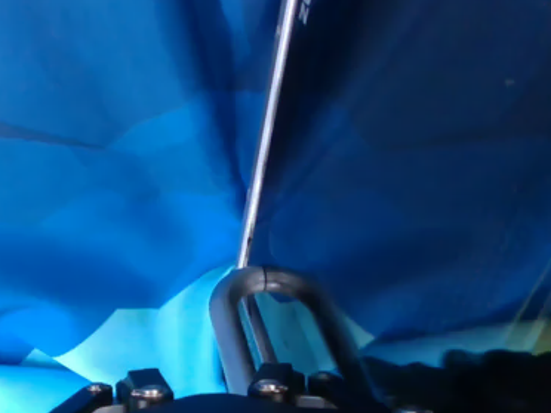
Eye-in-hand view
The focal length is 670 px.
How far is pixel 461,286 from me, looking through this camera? ~48.8 cm
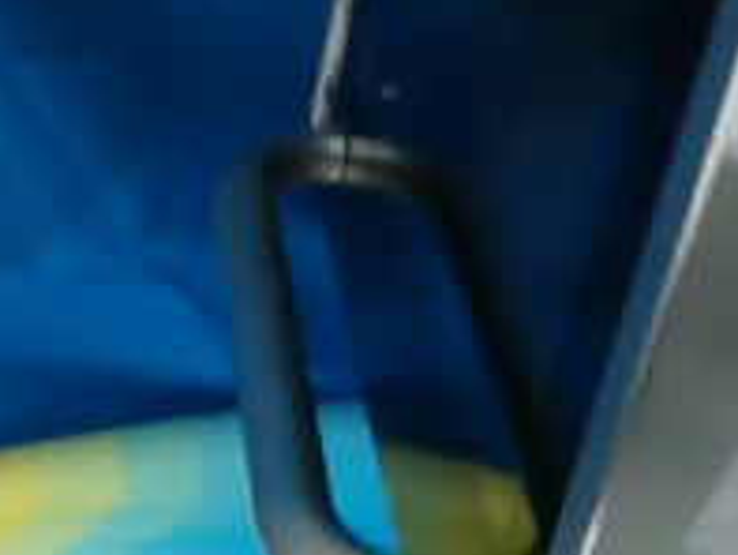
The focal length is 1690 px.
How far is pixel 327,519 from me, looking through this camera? ~33.0 cm
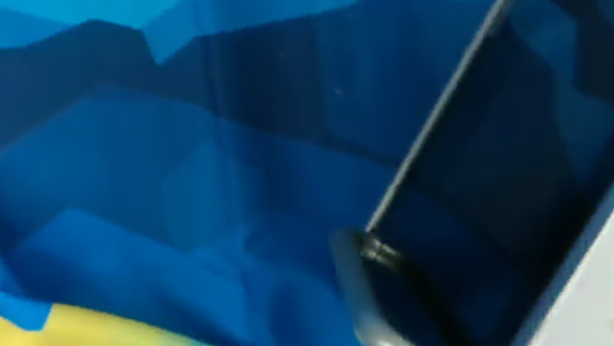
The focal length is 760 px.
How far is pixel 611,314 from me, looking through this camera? ~23.6 cm
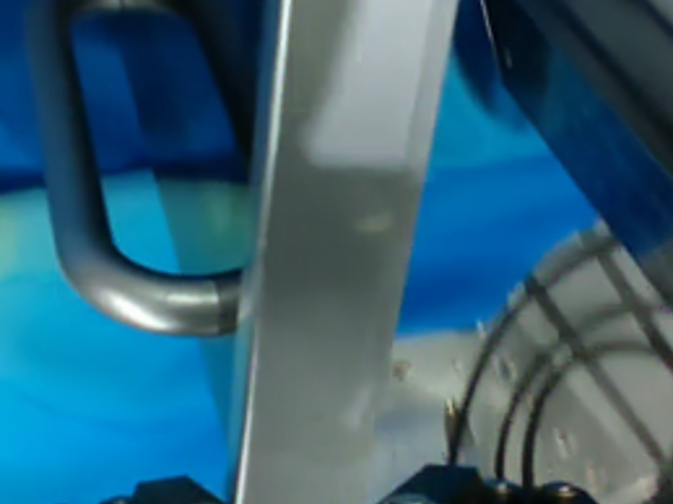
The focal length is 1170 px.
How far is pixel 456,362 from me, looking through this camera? ~63.4 cm
